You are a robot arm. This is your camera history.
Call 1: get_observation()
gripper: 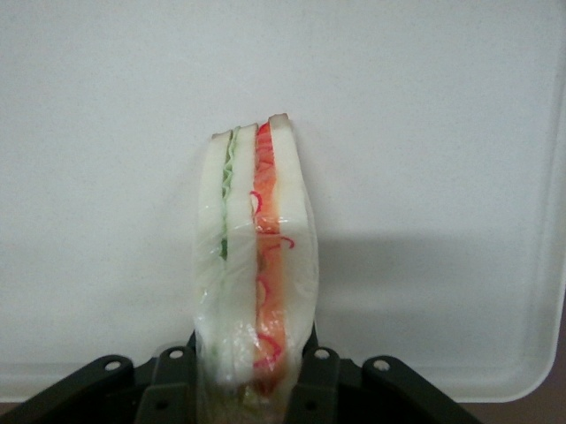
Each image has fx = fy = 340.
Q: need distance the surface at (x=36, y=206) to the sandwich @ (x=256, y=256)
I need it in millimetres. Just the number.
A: 152
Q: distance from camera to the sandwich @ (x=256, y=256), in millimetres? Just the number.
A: 129
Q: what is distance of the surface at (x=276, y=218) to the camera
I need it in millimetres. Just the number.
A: 132
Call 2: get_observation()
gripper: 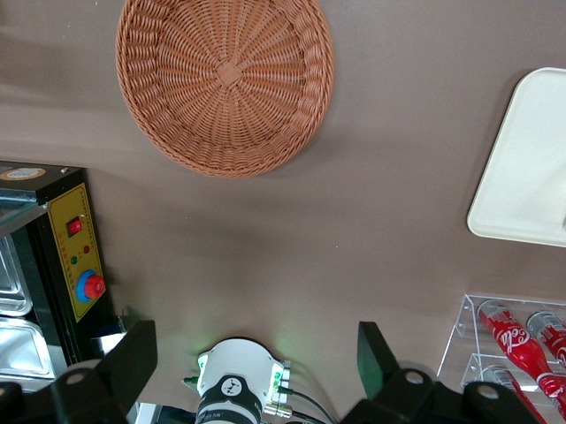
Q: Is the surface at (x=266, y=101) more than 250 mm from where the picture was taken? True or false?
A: true
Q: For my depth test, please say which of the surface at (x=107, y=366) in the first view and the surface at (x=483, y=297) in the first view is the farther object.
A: surface at (x=483, y=297) in the first view
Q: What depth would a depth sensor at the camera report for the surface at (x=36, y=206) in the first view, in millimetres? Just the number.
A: 198
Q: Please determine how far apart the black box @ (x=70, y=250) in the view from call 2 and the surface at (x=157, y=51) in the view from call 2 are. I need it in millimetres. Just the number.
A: 347
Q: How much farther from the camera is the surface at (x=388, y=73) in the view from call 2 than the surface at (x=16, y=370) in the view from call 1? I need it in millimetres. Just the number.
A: 282
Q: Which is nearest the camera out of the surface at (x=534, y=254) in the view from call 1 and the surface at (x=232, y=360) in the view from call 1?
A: surface at (x=232, y=360) in the view from call 1
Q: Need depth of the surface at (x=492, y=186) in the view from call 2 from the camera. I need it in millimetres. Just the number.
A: 550
